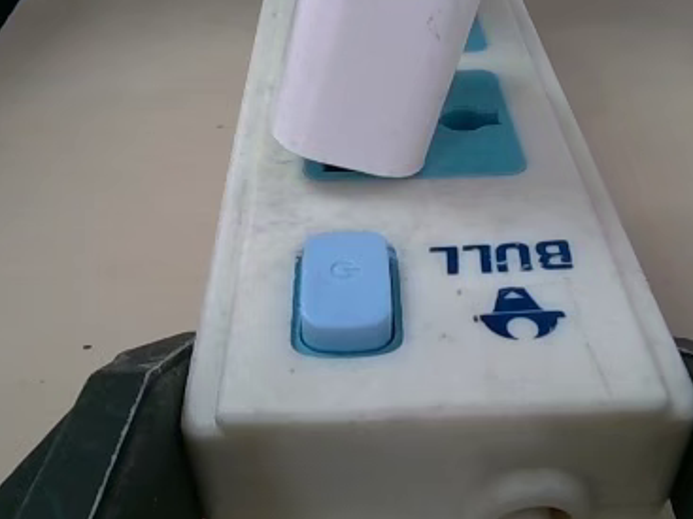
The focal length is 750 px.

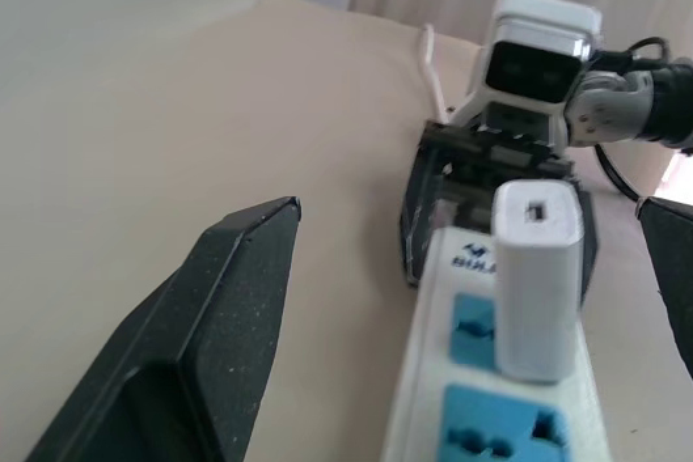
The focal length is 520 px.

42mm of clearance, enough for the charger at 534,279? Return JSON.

{"estimate": true}

